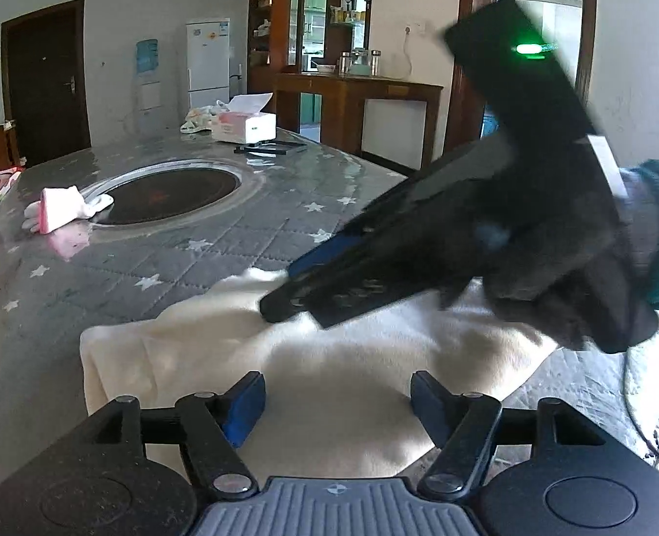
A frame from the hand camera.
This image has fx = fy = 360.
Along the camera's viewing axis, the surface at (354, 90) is 1.73 meters out.
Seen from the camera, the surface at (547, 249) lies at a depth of 0.12 meters.
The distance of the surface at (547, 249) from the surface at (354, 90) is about 1.85 meters.
